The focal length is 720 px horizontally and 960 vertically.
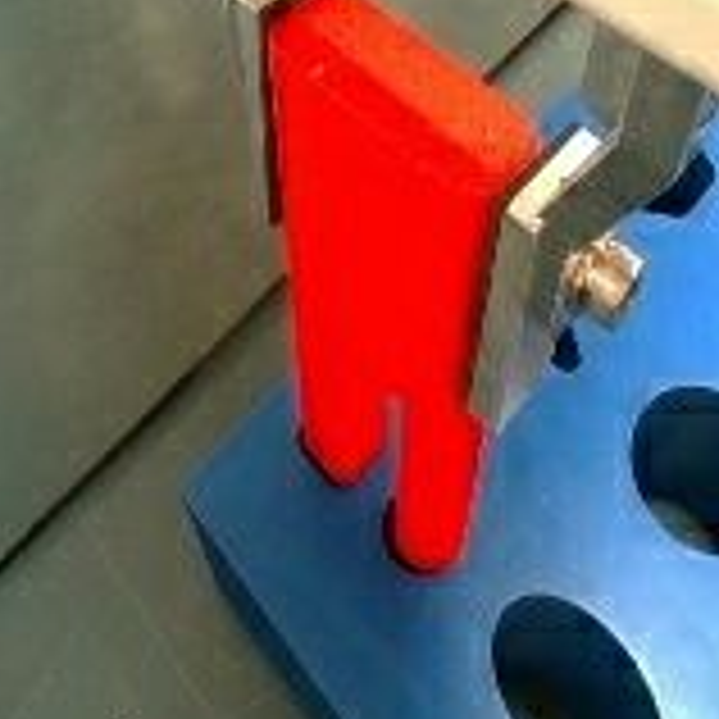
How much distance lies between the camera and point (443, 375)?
0.135 metres

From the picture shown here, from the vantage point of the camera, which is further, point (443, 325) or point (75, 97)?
point (75, 97)

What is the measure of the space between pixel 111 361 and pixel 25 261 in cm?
4.0

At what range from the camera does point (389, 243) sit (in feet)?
0.419

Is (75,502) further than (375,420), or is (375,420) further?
(75,502)

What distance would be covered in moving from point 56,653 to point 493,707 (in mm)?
152

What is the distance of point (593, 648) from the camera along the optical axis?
0.187 m

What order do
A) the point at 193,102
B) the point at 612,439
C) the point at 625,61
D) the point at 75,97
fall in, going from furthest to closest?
the point at 193,102 → the point at 75,97 → the point at 612,439 → the point at 625,61

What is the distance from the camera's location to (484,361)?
124 mm

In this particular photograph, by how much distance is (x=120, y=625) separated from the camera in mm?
240

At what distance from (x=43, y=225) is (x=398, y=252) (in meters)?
0.181

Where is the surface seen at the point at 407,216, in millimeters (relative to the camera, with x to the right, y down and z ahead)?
(8, -18, 121)

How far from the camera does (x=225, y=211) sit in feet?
0.962

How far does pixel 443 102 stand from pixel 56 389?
0.191m

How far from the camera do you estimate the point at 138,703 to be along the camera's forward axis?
22.7 centimetres

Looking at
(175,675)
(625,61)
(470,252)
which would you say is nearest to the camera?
(625,61)

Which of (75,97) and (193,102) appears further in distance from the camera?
(193,102)

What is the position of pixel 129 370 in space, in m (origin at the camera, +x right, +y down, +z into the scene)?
(-0.088, 0.003, 0.272)

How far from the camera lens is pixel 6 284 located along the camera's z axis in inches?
9.91

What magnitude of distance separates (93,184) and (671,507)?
0.225 meters

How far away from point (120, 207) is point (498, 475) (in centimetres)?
16.3

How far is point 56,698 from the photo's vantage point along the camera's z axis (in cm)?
22.9

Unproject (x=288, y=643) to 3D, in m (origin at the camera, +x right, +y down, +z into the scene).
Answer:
(-0.018, 0.056, 0.183)
